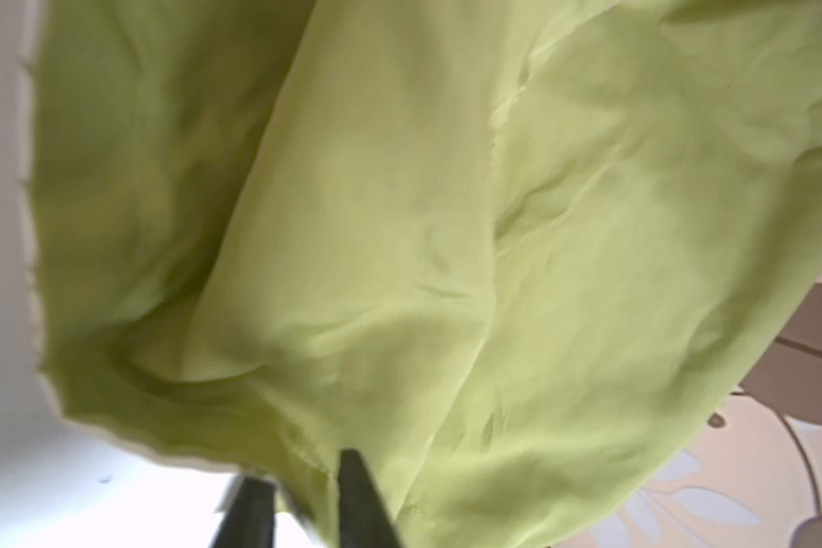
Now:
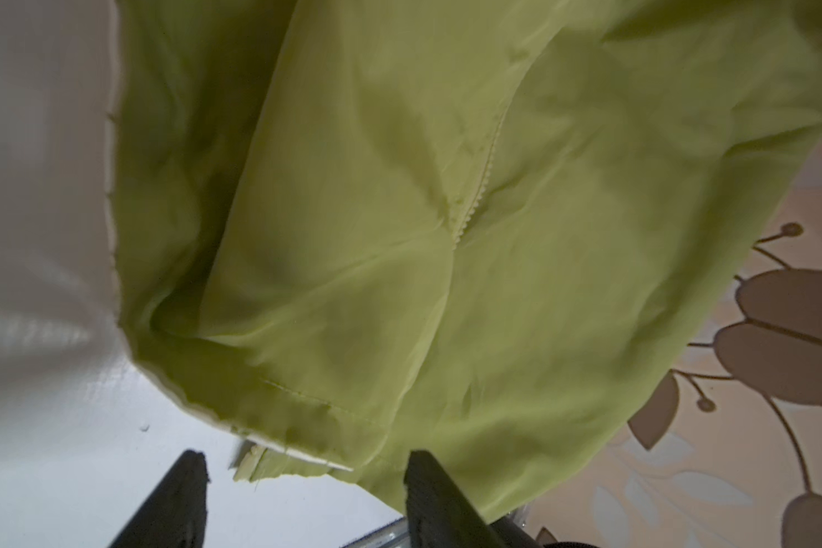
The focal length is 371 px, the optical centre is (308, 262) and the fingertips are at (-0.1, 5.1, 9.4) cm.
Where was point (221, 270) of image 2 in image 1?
[215, 302]
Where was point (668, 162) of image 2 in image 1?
[730, 167]
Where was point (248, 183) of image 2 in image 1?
[251, 207]
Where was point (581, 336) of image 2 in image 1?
[622, 363]
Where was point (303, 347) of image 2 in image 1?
[316, 391]
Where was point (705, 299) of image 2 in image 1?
[767, 327]
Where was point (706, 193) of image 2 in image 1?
[773, 204]
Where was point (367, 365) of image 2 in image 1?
[398, 411]
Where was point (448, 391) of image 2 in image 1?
[468, 420]
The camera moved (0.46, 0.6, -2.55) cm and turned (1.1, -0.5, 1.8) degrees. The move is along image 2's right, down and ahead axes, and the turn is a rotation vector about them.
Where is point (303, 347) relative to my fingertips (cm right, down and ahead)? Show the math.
In image 1: (316, 391)
Lens distortion: small
Corrected for the turn = (316, 391) rotated by (-1.1, 0.5, -1.8) degrees = (323, 399)
Parallax in y = 399 - 347 = 52 px
Pixels from centre = 399 - 262 = 137 px
Depth = (focal length * move down - pixels from centre * move ahead) / parallax = (371 * 0.6 - 137 * (-2.55)) / 52 = (222.6 - (-349.35)) / 52 = 571.95 / 52 = 11.0 cm
Right of the camera = (x - centre x) * depth / focal length = (303 - 308) * 11.0 / 371 = -0.1 cm
Down from the camera = (y - centre y) * depth / focal length = (347 - 262) * 11.0 / 371 = 2.5 cm
From the fingertips = (right, down, depth) - fingertips = (-0.1, 2.5, 11.0) - (-0.1, 5.1, 9.4) = (0.0, -2.6, 1.6) cm
Would the fingertips close on that exact spot? no
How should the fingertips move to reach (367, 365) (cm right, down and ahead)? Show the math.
In image 1: (398, 411)
Lens distortion: small
Corrected for the turn = (398, 411) rotated by (-1.1, 0.5, -1.8) degrees = (407, 417)
Parallax in y = 417 - 365 = 52 px
Pixels from centre = 417 - 262 = 155 px
Depth = (focal length * move down - pixels from centre * move ahead) / parallax = (371 * 0.6 - 155 * (-2.55)) / 52 = (222.6 - (-395.25)) / 52 = 617.85 / 52 = 11.9 cm
Right of the camera: about 1.9 cm
Down from the camera: about 3.1 cm
From the fingertips = (right, down, depth) - fingertips = (1.9, 3.1, 11.9) - (-0.1, 5.1, 9.4) = (2.0, -2.0, 2.5) cm
Would the fingertips close on that exact spot? no
